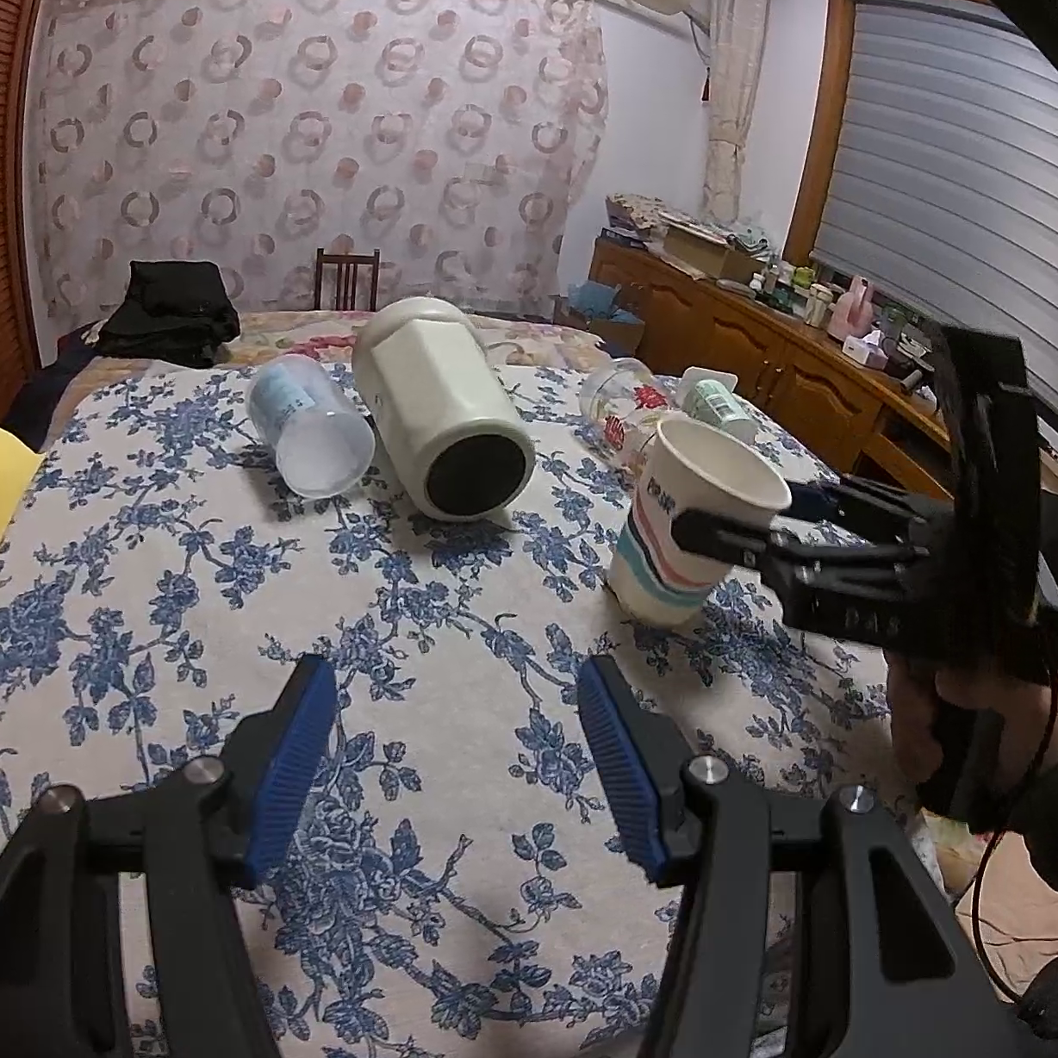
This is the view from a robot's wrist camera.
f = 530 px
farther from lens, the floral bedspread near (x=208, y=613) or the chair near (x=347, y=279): chair
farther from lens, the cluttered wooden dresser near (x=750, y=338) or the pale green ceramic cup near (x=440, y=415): cluttered wooden dresser
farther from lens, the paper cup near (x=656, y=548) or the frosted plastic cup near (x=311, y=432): frosted plastic cup
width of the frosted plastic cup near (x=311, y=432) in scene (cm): 5.0
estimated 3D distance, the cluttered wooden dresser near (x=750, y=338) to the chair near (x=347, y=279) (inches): 59.2
